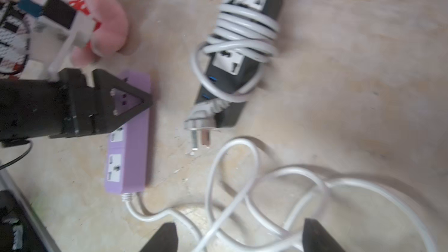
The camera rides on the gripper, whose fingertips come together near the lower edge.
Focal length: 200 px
[request] Can you see if the purple power strip near x=126, y=169 is left of the fingertips?
[reply] Yep
[request] End effector frame, image vertical: up or down toward the black power strip near x=230, y=82?
[reply] Up
[request] Would the black power strip near x=230, y=82 remain out ahead of the end effector after it moves 8cm forward?
[reply] Yep
